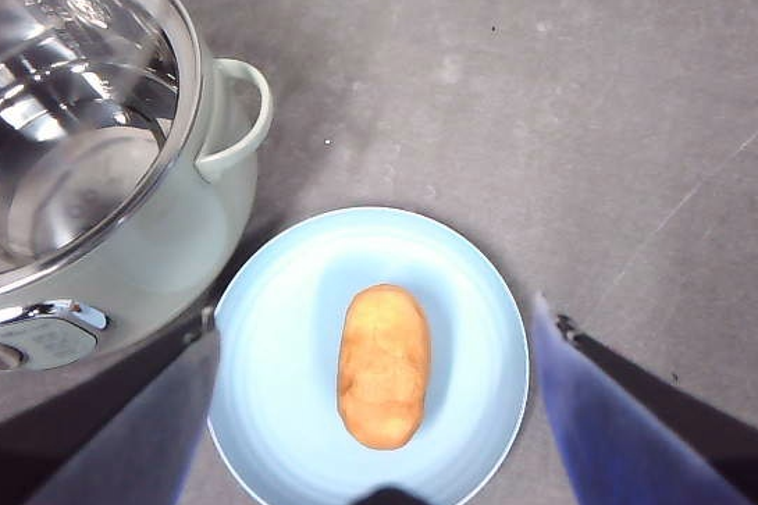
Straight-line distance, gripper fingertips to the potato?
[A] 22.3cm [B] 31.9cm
[A]
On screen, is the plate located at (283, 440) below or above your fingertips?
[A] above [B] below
[B]
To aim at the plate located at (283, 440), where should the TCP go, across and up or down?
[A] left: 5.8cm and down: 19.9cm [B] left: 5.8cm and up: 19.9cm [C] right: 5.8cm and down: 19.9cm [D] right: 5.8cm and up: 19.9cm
[A]
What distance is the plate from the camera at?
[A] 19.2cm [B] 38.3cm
[B]
